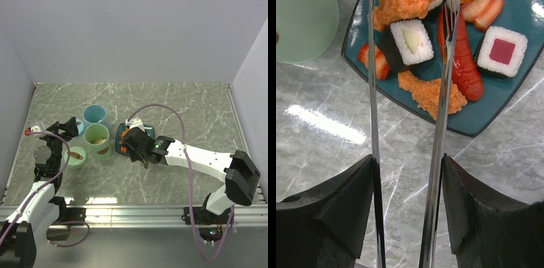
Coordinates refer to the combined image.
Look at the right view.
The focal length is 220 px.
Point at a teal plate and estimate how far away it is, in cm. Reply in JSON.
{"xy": [500, 94], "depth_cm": 23.5}
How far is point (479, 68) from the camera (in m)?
0.219
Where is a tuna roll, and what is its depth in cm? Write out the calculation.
Position in the image: (503, 52)
Edges: (491, 74), (510, 30)
Size in the image = sqrt((510 - 491)**2 + (74 - 30)**2) = 48 px
True size ~ 4.4 cm
Distance = focal length * true size / size in the image = 220 * 4.4 / 48 = 20.2 cm
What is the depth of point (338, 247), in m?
0.080
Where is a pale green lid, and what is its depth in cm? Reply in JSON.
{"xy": [283, 28], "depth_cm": 16.4}
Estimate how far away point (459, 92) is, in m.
0.212
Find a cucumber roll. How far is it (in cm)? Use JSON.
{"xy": [411, 42], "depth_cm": 20.0}
